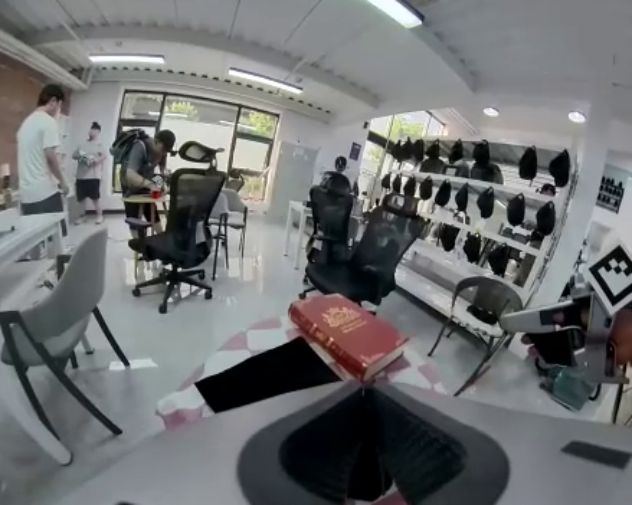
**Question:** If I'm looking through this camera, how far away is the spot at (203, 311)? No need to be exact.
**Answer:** roughly 1.6 meters

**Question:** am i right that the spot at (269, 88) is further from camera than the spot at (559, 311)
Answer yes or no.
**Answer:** yes

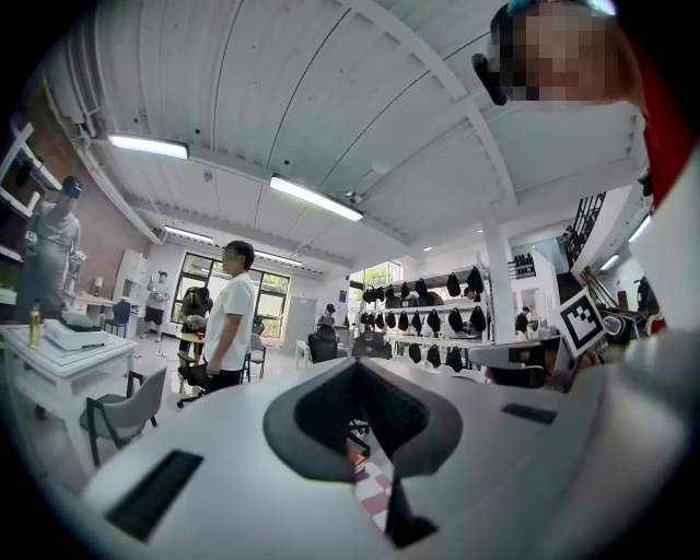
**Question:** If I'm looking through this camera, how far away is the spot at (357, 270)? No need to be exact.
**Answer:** roughly 4.5 meters

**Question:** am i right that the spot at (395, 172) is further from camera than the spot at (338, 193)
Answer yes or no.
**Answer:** no

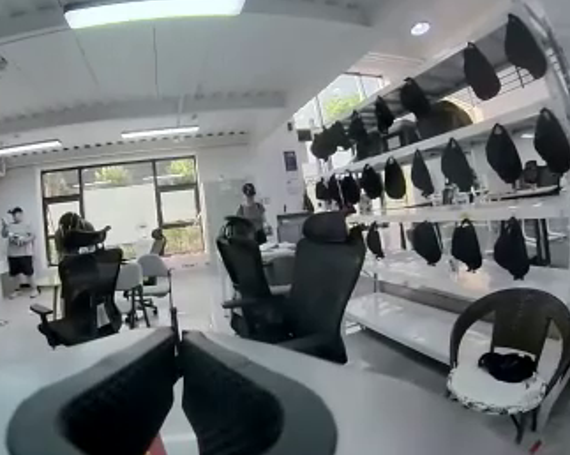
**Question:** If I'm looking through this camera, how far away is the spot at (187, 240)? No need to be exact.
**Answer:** roughly 4.1 meters

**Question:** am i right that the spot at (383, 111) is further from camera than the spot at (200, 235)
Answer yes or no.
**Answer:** no

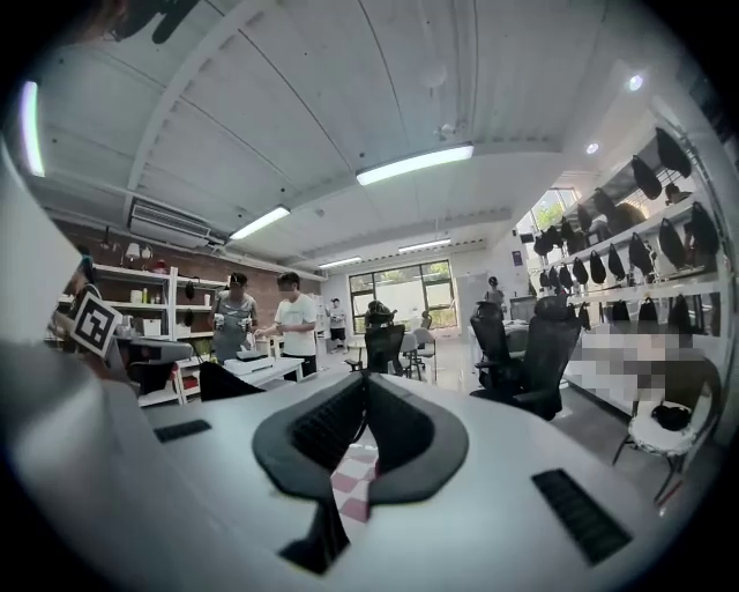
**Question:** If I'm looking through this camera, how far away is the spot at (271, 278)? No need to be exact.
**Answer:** roughly 4.3 meters

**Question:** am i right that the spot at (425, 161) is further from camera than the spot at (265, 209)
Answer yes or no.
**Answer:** no

